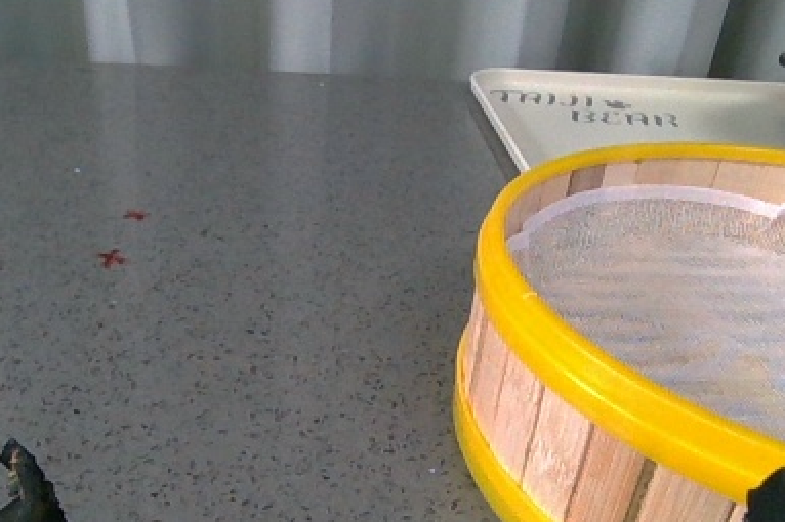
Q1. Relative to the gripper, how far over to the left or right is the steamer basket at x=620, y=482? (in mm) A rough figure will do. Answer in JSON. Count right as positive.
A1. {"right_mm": 60}

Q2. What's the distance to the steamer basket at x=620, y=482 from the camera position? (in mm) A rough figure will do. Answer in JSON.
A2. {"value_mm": 194}

